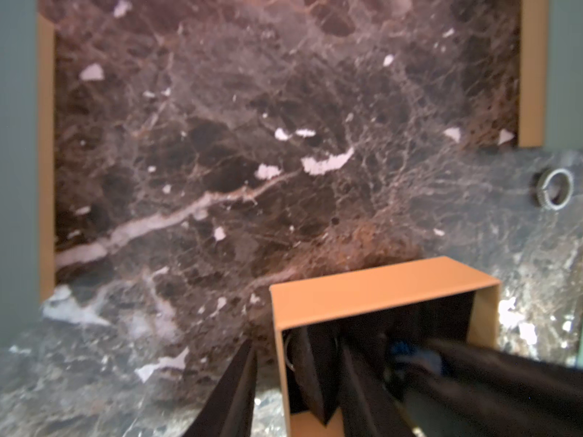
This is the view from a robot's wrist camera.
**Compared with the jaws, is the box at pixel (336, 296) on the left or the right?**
right

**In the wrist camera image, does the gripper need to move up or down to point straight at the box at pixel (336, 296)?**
up

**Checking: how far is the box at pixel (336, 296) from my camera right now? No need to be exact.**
about 8 centimetres

